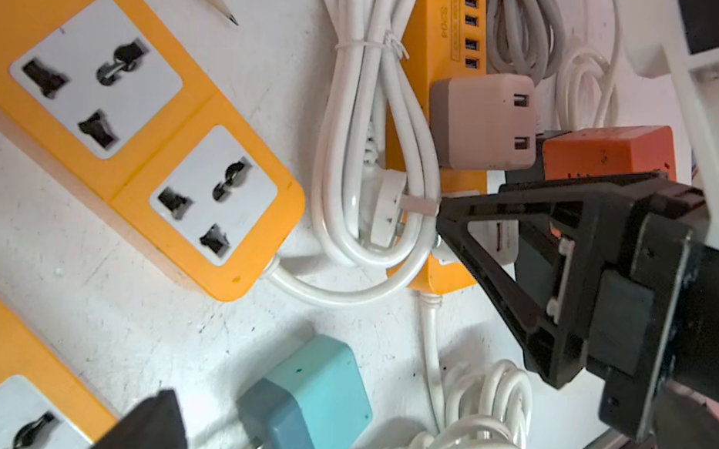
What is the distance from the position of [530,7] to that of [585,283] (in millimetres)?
182

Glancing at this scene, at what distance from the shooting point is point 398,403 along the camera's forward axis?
0.296 m

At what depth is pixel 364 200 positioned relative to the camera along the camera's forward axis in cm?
23.2

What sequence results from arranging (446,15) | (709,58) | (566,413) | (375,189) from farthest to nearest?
1. (566,413)
2. (446,15)
3. (375,189)
4. (709,58)

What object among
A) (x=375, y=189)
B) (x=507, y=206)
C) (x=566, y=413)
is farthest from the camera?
(x=566, y=413)

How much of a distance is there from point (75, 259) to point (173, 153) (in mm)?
48

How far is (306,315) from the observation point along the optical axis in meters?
0.251

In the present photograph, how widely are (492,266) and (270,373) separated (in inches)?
4.01

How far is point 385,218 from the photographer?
225mm

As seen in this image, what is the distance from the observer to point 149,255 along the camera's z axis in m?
0.193

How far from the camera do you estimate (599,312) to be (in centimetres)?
17.2

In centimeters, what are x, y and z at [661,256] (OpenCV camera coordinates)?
(9.5, 0.9, 15.6)

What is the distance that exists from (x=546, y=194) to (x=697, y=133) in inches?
2.18

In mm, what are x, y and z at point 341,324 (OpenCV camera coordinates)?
(-7, 44, 265)

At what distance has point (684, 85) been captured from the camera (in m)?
0.164

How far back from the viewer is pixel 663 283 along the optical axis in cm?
15.6

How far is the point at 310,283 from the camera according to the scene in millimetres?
250

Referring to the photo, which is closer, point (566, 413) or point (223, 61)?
point (223, 61)

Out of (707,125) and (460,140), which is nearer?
(707,125)

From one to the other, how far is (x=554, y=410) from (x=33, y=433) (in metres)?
0.350

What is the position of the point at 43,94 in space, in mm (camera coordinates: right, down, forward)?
(-87, -35, 149)

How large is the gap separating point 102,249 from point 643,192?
190 mm
